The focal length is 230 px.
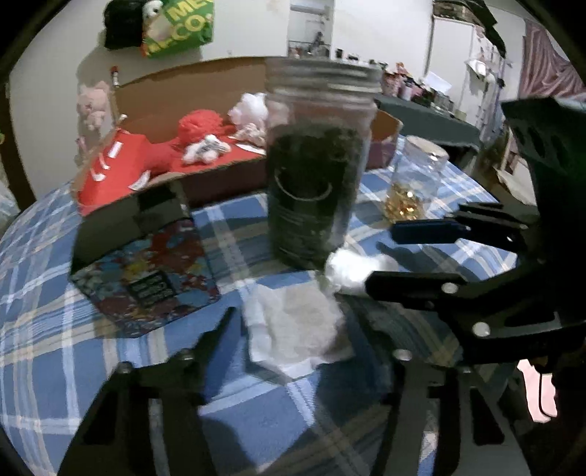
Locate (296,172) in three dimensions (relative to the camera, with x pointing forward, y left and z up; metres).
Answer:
(0.103, -0.002, 0.039)

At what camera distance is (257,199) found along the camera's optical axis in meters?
0.198

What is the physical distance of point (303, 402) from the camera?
0.306 ft

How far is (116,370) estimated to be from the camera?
0.055 meters

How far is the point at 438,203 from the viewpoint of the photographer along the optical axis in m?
0.220

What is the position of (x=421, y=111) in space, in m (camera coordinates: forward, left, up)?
(0.760, -0.590, 0.660)

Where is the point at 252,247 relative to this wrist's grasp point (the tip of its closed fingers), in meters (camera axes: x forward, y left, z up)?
(0.031, 0.030, 0.039)

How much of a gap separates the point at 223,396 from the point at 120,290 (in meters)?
0.073

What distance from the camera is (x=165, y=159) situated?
21.8 cm

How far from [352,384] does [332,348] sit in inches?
0.92

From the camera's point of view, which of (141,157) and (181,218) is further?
(141,157)

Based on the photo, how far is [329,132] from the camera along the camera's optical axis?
0.086 meters

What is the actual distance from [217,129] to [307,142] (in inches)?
11.07

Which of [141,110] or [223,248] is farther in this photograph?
[141,110]

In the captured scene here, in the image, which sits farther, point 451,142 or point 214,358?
point 451,142

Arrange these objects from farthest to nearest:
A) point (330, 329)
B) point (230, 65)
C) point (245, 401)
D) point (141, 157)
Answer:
1. point (230, 65)
2. point (141, 157)
3. point (330, 329)
4. point (245, 401)

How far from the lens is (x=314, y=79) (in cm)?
6.7

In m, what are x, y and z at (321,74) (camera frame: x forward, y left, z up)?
(0.065, -0.011, 0.068)

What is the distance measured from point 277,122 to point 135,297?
0.360 feet

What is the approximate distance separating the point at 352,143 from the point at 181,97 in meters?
0.364

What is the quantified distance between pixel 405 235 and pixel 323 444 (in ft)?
0.505

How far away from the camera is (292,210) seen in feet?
0.387

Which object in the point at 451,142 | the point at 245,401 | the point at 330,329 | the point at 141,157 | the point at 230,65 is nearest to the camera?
the point at 245,401

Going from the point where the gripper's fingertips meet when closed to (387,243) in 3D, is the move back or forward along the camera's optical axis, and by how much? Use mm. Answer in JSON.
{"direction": "forward", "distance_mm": 43}

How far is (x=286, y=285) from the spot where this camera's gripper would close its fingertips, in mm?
19

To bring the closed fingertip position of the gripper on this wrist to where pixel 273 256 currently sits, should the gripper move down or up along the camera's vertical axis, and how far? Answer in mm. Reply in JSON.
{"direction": "up", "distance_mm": 33}

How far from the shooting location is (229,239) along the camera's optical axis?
6.49 inches
